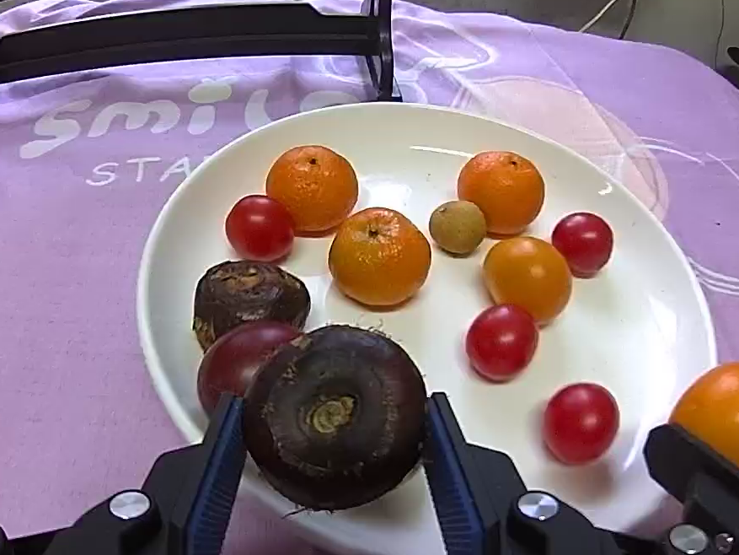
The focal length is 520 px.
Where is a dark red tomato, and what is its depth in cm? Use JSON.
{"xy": [580, 416], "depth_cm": 16.4}
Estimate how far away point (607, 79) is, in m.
0.388
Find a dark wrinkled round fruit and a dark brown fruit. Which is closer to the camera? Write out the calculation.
Dark wrinkled round fruit: pixel (336, 404), depth ≈ 10.8 cm
Dark brown fruit: pixel (233, 293), depth ≈ 19.2 cm
Depths: 10.8 < 19.2
Closer: dark wrinkled round fruit
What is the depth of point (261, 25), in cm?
33.5
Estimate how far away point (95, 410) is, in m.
0.189
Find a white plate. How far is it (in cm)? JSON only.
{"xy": [635, 328], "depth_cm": 22.1}
